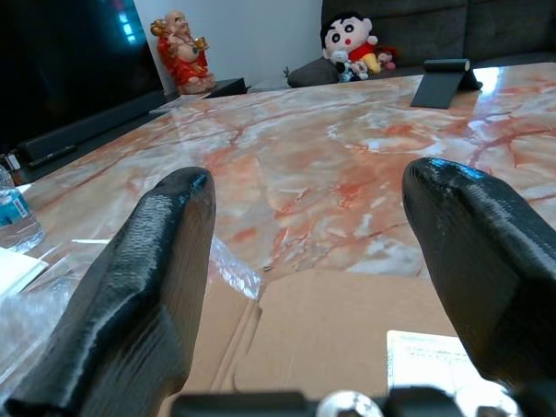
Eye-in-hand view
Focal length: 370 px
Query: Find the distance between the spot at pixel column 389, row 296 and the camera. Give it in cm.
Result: 25.1 cm
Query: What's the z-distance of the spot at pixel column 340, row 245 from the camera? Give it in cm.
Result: 33.2 cm
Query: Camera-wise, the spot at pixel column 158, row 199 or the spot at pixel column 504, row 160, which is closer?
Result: The spot at pixel column 158, row 199
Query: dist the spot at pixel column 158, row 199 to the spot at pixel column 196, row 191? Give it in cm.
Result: 0.9 cm
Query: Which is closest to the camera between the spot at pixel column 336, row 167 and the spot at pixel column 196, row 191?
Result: The spot at pixel column 196, row 191
